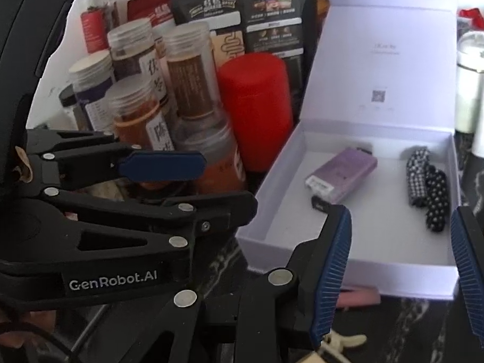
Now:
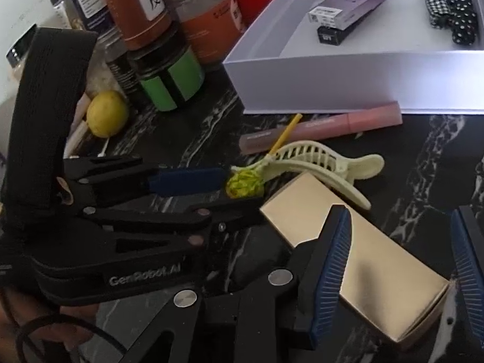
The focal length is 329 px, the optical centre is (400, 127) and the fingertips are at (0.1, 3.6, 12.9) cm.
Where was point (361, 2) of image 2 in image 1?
[351, 180]
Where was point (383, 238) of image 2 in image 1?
out of view
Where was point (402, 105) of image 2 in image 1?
[380, 289]
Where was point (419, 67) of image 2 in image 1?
[396, 262]
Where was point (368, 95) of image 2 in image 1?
[355, 280]
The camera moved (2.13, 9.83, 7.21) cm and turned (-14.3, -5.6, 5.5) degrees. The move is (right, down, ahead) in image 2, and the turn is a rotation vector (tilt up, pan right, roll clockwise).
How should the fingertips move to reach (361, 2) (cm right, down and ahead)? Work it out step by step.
Match in image 1: (351, 180)
Lens distortion: too large to triangulate
Depth by eye ~ 32.2 cm
Right of the camera ~ -4.1 cm
Down from the camera ~ -13.0 cm
Offset = (right, down, depth) - fingertips = (-4.1, -13.0, 32.2) - (0.1, 3.6, 12.9) = (-4.2, -16.6, 19.3) cm
Between the fingers? no
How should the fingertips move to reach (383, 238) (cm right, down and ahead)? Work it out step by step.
Match in image 1: out of view, so can't triangulate
Depth by eye ~ 14.2 cm
Right of the camera ~ -0.8 cm
Down from the camera ~ 5.0 cm
Offset = (right, down, depth) - fingertips = (-0.8, 5.0, 14.2) - (0.1, 3.6, 12.9) = (-0.9, 1.4, 1.3) cm
Between the fingers? maybe
